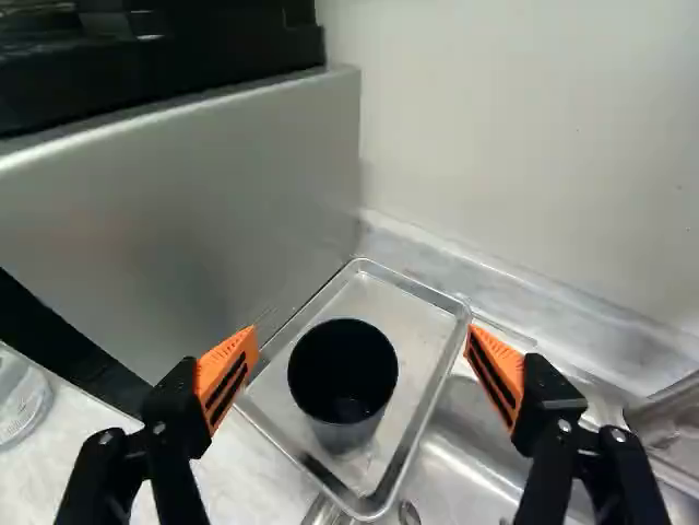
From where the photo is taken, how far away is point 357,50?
0.357 metres

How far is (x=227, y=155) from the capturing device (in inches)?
8.30

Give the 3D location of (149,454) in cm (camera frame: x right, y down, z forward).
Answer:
(-7.7, 6.6, 9.3)

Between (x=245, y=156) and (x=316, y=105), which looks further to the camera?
(x=316, y=105)

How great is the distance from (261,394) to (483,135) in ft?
1.465

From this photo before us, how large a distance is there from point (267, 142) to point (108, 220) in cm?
13.5

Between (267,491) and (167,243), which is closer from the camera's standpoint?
(167,243)

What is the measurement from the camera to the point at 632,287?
34.0 centimetres

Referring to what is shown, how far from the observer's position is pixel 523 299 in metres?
0.410

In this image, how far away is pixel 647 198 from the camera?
282 mm

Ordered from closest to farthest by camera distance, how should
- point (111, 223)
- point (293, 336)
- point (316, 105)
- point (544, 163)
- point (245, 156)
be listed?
point (111, 223), point (245, 156), point (316, 105), point (544, 163), point (293, 336)

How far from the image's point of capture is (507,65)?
0.284 m

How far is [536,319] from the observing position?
416 millimetres

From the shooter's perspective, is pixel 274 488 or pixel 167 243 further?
pixel 274 488

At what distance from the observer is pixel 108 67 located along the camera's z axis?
154 millimetres

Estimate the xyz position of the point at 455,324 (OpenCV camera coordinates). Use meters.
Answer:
(0.161, 0.085, 0.435)

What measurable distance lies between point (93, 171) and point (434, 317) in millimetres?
434

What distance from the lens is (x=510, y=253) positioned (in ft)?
1.330

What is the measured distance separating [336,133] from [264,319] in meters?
0.250

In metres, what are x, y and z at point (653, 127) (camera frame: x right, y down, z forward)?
(0.293, -0.145, 0.248)

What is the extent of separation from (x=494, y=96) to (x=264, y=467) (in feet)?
1.662

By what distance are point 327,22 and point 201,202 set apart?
33.6cm

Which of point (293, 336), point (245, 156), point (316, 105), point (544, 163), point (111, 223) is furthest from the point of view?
point (293, 336)
